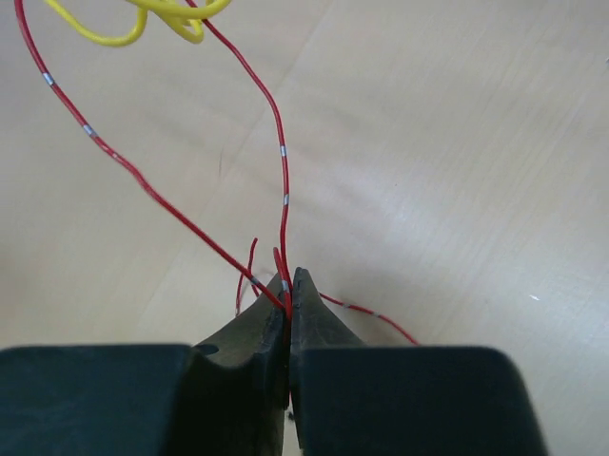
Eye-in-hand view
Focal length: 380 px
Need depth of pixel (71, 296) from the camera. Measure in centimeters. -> 24.2
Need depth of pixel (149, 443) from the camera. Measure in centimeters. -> 2.9
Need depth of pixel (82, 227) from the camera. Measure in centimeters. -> 25.0
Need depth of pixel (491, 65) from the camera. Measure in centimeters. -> 17.2
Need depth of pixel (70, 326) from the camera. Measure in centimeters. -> 23.7
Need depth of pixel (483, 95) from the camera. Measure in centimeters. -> 17.1
